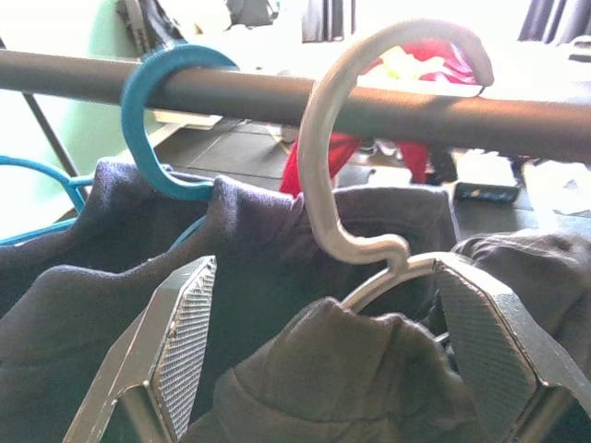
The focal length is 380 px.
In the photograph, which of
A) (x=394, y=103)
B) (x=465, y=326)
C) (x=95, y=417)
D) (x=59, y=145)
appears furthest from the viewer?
(x=59, y=145)

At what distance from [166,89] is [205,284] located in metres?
0.120

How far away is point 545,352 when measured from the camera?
0.230 feet

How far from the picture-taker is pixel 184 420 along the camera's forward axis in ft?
0.272

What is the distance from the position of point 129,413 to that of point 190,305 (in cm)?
2.7

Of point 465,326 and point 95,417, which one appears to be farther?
point 465,326

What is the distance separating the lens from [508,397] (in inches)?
2.91

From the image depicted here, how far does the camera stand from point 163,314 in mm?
81

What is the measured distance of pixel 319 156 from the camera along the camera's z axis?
0.115 meters

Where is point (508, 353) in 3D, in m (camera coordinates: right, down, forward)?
(0.042, 0.027, 0.074)

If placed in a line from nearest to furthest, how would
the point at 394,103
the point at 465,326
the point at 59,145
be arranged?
the point at 465,326 → the point at 394,103 → the point at 59,145

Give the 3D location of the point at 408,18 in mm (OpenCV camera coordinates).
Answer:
(35, -61, 114)

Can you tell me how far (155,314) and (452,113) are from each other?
0.138m

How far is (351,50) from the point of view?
11.0 centimetres

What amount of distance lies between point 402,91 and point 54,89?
183mm

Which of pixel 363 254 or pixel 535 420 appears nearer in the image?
pixel 535 420

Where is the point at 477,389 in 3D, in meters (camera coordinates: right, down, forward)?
(0.042, 0.040, 0.085)

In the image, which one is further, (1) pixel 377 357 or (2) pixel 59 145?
(2) pixel 59 145

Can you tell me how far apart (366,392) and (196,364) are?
2.36 inches

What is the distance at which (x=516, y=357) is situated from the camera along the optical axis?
7.2 cm

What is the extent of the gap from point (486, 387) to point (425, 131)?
110 mm

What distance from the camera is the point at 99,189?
0.185 m

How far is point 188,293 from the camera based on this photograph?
8.9 centimetres
